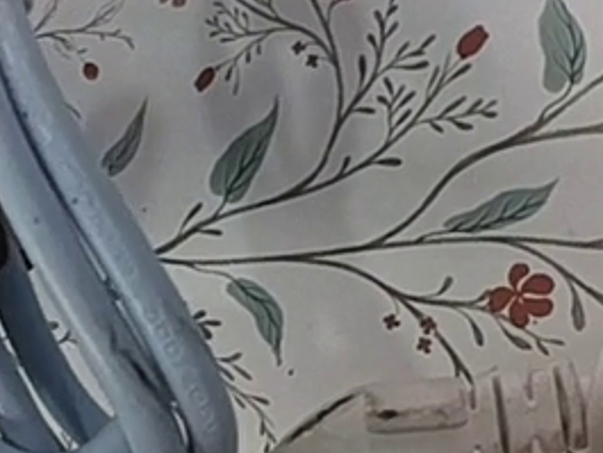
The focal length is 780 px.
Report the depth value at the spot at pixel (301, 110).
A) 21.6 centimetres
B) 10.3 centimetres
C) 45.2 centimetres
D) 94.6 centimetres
A) 21.6 centimetres
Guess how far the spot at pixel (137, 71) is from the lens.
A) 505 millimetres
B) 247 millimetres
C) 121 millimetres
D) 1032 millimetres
B) 247 millimetres
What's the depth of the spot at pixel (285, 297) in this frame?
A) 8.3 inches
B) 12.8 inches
A) 8.3 inches
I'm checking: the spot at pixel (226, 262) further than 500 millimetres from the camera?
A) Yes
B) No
B) No
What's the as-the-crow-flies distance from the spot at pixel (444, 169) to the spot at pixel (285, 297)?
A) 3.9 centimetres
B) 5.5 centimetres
B) 5.5 centimetres
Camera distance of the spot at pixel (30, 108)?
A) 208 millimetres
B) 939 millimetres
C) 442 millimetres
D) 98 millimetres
D) 98 millimetres
